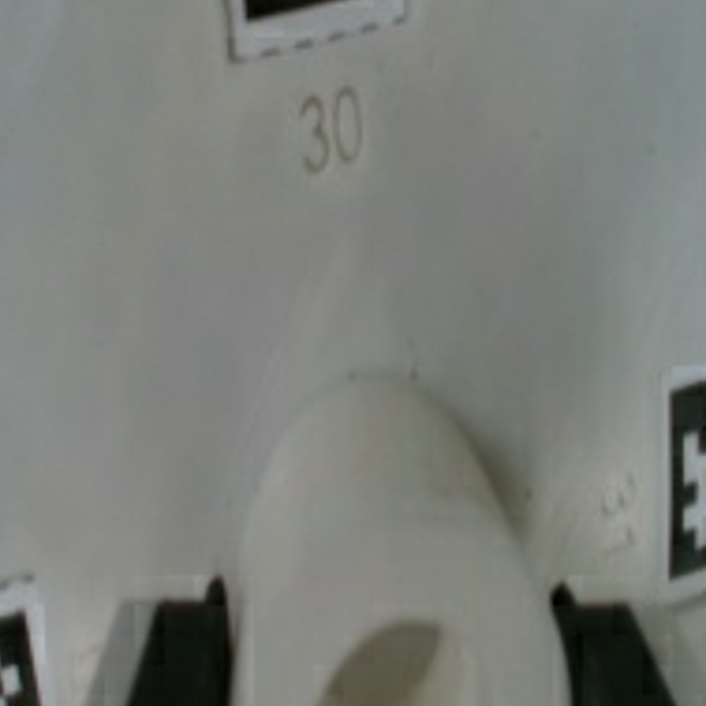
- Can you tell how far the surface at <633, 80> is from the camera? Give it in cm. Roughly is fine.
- roughly 10 centimeters
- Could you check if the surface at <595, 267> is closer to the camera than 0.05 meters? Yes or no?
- no
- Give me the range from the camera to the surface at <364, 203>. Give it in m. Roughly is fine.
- roughly 0.10 meters
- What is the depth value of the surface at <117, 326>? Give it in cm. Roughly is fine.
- roughly 10 centimeters
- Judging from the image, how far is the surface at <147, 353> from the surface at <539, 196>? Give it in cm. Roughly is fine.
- roughly 7 centimeters
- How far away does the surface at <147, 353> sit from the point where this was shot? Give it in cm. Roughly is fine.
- roughly 10 centimeters
